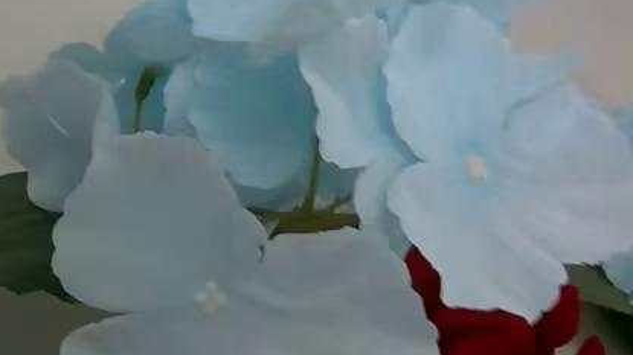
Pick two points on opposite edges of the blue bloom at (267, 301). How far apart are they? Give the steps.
True size ≈ 5.1 cm
Endpoints: (96, 306), (418, 297)
Apparent size = sqrt((418 - 96)^2 + (306 - 297)^2) = 322 px
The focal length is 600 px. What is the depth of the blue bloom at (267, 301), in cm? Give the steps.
Depth = focal length * true size / apparent size = 600 * 5.1 / 322 = 9.5 cm
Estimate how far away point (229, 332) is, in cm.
9.7
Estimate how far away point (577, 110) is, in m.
0.118
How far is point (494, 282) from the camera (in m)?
0.095
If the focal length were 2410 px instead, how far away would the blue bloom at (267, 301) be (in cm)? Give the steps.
Depth = focal length * true size / apparent size = 2410 * 5.1 / 322 = 38.2 cm
